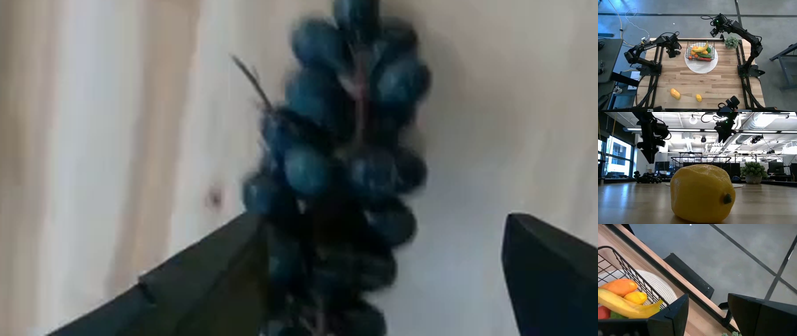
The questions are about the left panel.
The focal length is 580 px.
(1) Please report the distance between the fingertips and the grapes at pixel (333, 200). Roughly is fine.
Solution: 3 inches
